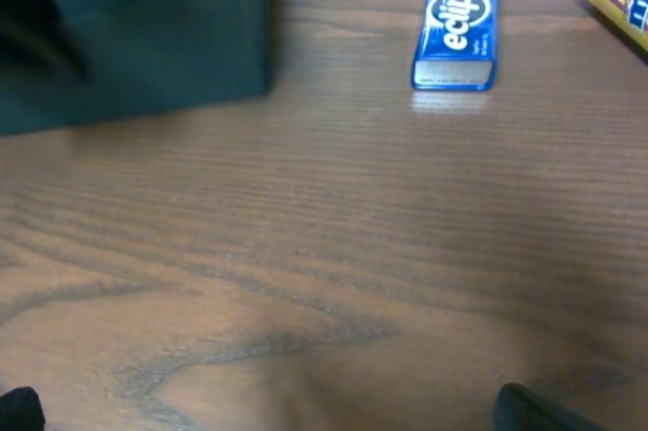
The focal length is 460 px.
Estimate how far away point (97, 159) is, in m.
0.270
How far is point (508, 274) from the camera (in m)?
0.187
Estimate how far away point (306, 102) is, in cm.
25.7
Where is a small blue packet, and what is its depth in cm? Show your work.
Pixel: (456, 49)
Endpoints: (417, 45), (495, 45)
Size in pixels = 495 − 417 = 78 px
Real size ≈ 3.6 cm
Depth = focal length × real size ÷ size in pixels = 460 × 3.6 ÷ 78 = 21.2 cm
